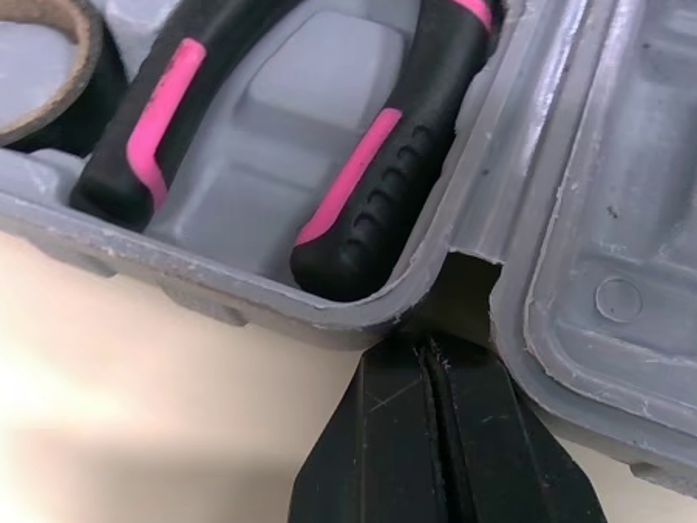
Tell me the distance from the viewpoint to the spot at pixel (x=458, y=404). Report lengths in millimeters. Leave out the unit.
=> 71
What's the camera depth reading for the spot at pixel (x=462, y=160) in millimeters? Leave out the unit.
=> 101
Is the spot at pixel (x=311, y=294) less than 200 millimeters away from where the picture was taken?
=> Yes
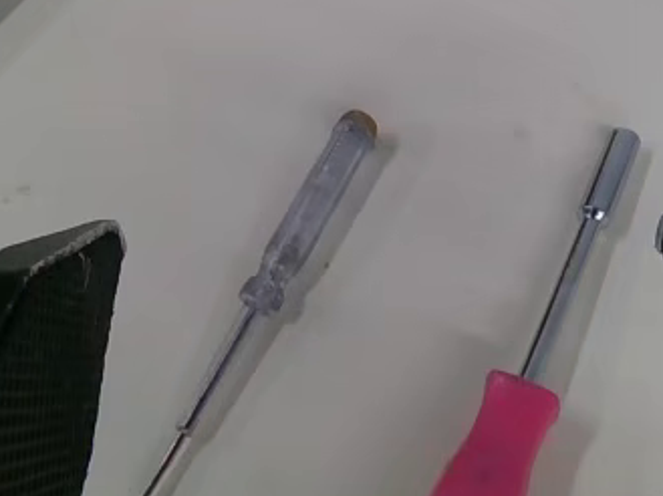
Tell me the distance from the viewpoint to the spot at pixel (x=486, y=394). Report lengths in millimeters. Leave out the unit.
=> 196
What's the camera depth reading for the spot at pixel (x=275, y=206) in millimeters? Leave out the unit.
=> 244
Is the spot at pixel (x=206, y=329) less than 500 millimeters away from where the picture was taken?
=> Yes
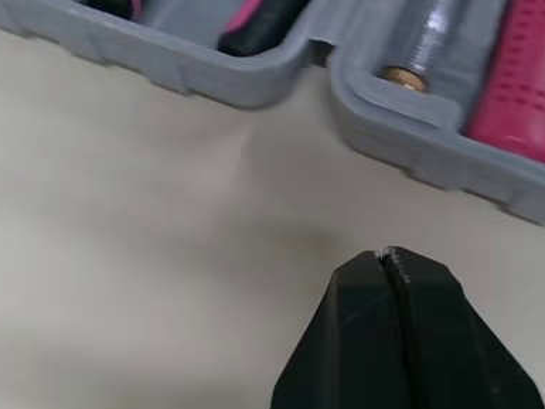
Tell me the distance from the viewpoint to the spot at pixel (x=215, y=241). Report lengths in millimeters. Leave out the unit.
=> 137
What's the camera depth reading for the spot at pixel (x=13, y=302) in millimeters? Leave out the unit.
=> 132
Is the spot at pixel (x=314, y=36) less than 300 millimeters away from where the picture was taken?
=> Yes
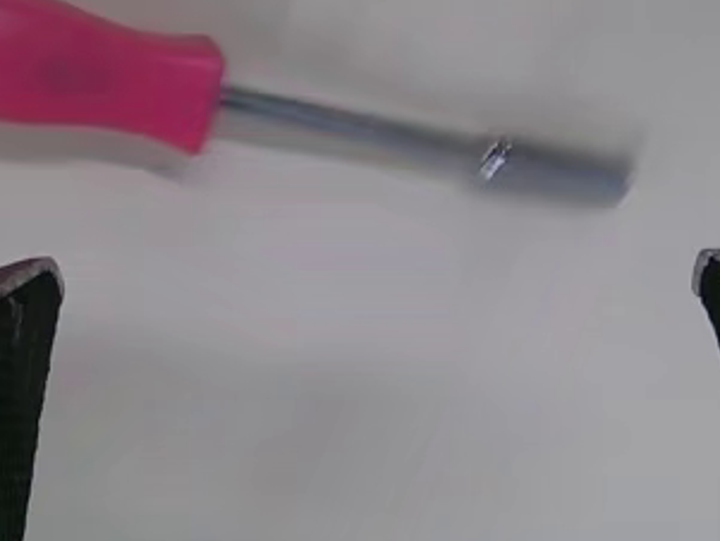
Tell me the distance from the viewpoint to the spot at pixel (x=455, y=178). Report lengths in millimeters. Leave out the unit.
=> 183
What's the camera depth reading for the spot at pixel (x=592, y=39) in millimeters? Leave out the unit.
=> 182
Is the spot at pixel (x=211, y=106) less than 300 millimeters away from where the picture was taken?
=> Yes
